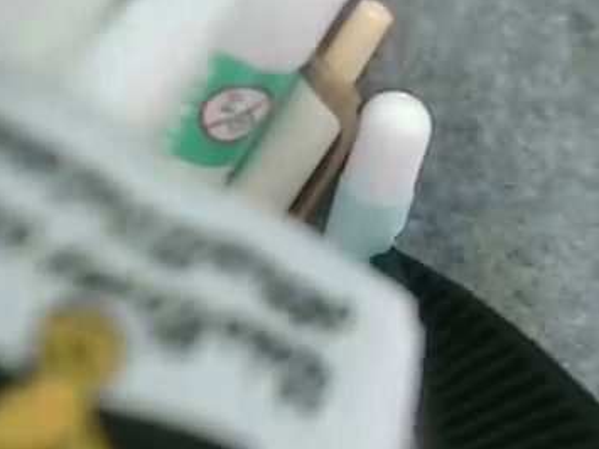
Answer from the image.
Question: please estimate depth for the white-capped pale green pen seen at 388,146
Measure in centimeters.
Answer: 11 cm

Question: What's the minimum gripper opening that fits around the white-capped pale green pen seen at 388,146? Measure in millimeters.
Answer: 10 mm

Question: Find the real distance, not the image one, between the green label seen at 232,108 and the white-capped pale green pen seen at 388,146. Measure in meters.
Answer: 0.02 m

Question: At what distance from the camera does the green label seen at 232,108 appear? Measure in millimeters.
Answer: 98 mm

